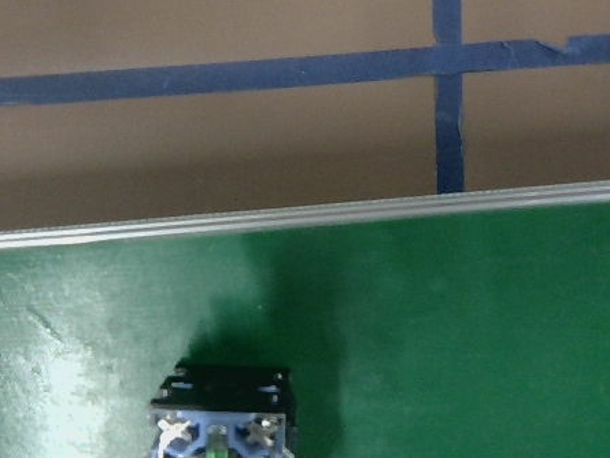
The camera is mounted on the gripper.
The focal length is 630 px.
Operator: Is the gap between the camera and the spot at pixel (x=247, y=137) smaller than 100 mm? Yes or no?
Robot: No.
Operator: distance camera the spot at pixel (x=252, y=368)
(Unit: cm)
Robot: Close to 17.7 cm.
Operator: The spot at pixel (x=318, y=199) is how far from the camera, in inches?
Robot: 9.2 in, roughly.
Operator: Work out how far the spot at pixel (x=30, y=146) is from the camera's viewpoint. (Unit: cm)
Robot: Roughly 23.7 cm.
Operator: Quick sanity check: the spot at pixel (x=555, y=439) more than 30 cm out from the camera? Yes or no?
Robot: No.
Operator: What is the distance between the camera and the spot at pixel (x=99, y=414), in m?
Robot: Its depth is about 0.182 m.
